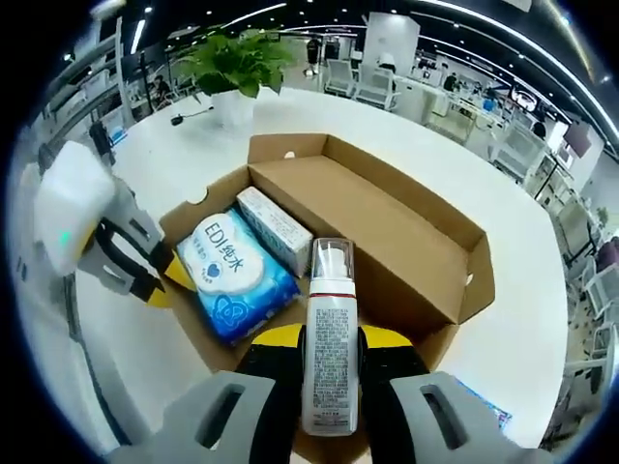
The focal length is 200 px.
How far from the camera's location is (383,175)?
28.9 centimetres

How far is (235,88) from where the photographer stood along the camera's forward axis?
436 mm

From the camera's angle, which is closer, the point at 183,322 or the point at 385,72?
the point at 183,322

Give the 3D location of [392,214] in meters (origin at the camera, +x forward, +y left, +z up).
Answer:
(0.242, -0.084, 0.027)

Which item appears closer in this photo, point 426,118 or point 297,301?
point 297,301

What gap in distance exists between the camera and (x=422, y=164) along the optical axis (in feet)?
1.510

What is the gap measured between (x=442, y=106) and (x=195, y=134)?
412.0cm

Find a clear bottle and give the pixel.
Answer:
[330,333]

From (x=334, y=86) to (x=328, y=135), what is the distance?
3106 millimetres

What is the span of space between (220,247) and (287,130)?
45.0cm

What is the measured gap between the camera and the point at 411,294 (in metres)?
0.155

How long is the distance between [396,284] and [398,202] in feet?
0.519

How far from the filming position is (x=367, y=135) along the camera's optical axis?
0.532m

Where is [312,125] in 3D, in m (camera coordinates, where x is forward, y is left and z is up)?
(0.557, 0.034, 0.337)

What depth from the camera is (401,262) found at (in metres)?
0.172

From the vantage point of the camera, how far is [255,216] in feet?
0.733

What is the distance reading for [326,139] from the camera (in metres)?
0.329

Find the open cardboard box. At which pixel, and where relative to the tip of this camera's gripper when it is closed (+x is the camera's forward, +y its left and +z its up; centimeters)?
(406, 242), offset (7.5, -7.6, 4.9)

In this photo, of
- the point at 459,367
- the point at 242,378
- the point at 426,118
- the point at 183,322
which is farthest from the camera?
the point at 426,118
